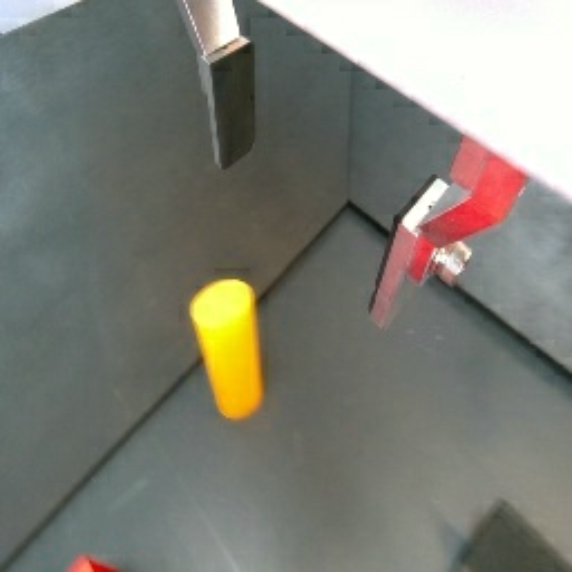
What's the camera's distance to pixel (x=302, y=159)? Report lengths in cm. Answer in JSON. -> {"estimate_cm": 33.5}
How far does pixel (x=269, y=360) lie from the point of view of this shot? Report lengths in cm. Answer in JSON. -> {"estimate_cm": 29.4}
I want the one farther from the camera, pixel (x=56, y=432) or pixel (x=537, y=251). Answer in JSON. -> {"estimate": "pixel (x=537, y=251)"}
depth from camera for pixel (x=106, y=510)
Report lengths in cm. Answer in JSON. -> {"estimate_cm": 24.3}
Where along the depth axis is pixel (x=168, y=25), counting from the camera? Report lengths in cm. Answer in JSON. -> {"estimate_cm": 27.0}
